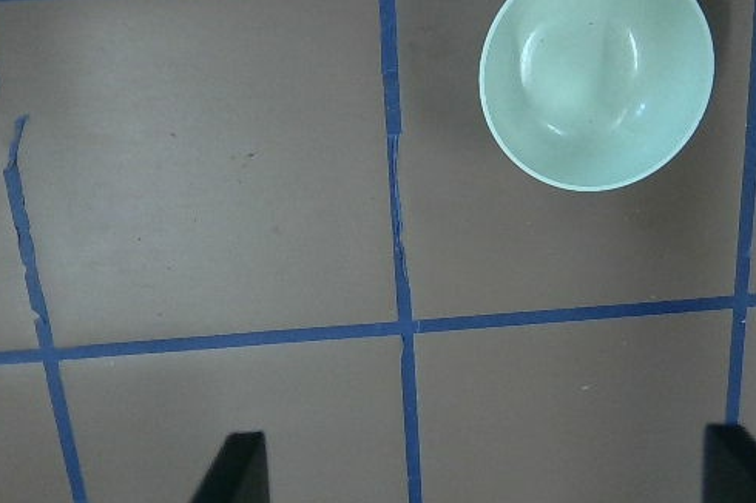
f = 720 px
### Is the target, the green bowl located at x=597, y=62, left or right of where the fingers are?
Right.

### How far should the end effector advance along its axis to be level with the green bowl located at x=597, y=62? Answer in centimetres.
About 30.8 centimetres.

